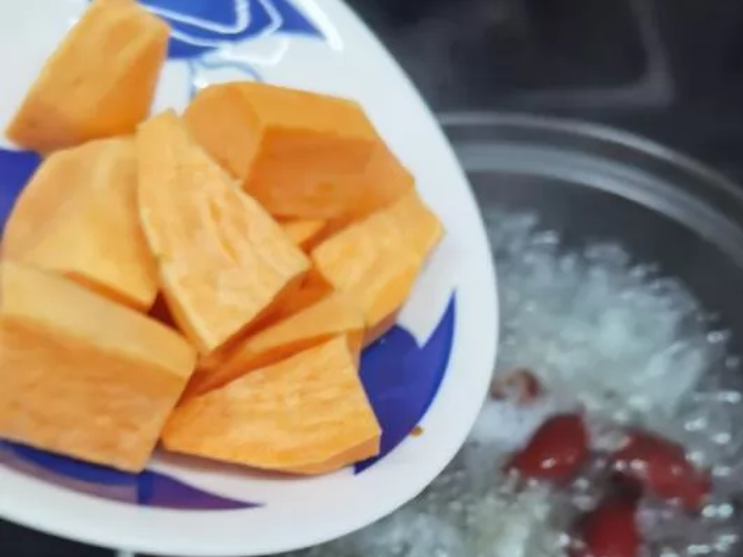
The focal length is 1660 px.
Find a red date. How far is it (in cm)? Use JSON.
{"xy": [662, 469], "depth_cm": 45.7}
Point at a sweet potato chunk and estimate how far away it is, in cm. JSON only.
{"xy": [207, 237], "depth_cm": 37.6}
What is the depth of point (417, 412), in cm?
40.0
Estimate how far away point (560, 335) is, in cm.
50.8
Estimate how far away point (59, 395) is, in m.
0.352
